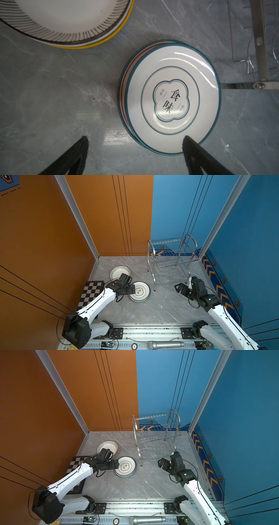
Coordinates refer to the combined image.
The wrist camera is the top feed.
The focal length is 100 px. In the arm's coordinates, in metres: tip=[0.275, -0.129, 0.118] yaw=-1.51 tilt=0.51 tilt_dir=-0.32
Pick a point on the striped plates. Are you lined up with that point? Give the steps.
Striped plates: pixel (67, 19)
Going straight down, the gripper lands at: (129, 119)
Error right in the image ≈ -0.095 m
Error up in the image ≈ 0.151 m
Image right, in the arm's axes = (cos(yaw), sin(yaw)) = (cos(-1.51), sin(-1.51)) = (0.061, -0.998)
Image up, in the arm's axes = (-sin(yaw), cos(yaw)) = (0.998, 0.061)
Move = error right × image right + error up × image up = -0.095 × (0.061, -0.998) + 0.151 × (0.998, 0.061) = (0.145, 0.104) m
Goal = tip + move = (0.275, -0.129) + (0.145, 0.104) = (0.420, -0.025) m
Length of the move = √(0.145² + 0.104²) = 0.178 m
Lined up (within 0.02 m)? 0.178 ≥ 0.02, so no
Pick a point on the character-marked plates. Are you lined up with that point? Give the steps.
Character-marked plates: pixel (170, 97)
Going straight down, the gripper lands at: (129, 119)
Error right in the image ≈ 0.082 m
Error up in the image ≈ 0.031 m
Image right, in the arm's axes = (cos(yaw), sin(yaw)) = (cos(-1.51), sin(-1.51)) = (0.061, -0.998)
Image up, in the arm's axes = (-sin(yaw), cos(yaw)) = (0.998, 0.061)
Move = error right × image right + error up × image up = 0.082 × (0.061, -0.998) + 0.031 × (0.998, 0.061) = (0.036, -0.080) m
Goal = tip + move = (0.275, -0.129) + (0.036, -0.080) = (0.311, -0.209) m
Length of the move = √(0.036² + (-0.080)²) = 0.088 m
Lined up (within 0.02 m)? 0.088 ≥ 0.02, so no
